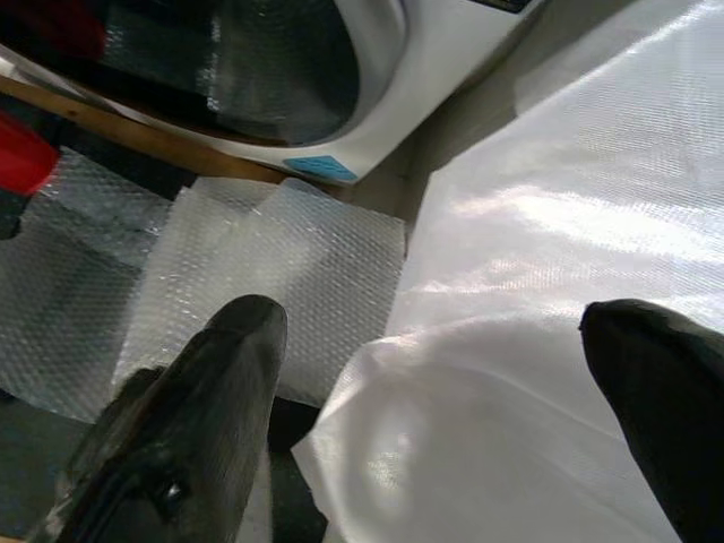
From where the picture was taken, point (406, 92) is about 35.6 centimeters away.
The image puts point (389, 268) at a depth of 57.8 centimeters.
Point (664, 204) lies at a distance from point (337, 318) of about 39.8 centimeters.
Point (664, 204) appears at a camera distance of 16.0 centimeters.
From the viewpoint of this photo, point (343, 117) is 39.1 centimeters away.
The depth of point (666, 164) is 16.3 centimeters.
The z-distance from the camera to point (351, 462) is 24.8 centimeters.
